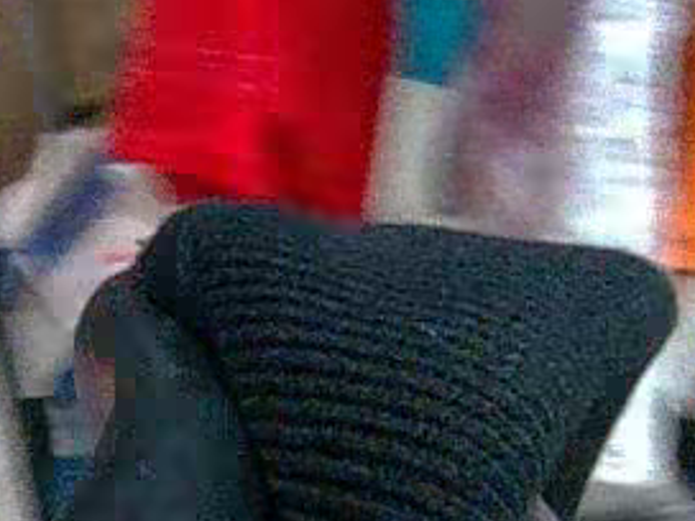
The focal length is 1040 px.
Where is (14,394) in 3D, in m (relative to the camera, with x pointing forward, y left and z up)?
(0.875, 0.291, -0.117)

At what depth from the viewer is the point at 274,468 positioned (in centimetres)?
6.5

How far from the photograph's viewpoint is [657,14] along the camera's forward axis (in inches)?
21.10

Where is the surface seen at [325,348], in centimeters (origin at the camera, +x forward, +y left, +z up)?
(6.2, 0.1, -0.5)

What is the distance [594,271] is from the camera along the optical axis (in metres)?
0.073

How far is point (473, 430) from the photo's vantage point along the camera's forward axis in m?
0.058

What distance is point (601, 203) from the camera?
0.568 m

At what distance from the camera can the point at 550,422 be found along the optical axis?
6.0cm

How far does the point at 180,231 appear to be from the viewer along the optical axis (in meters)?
0.078

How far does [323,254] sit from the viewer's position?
0.068 meters

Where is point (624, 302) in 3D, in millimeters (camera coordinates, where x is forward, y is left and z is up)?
(71, -18, -3)

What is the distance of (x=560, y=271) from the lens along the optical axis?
71 millimetres
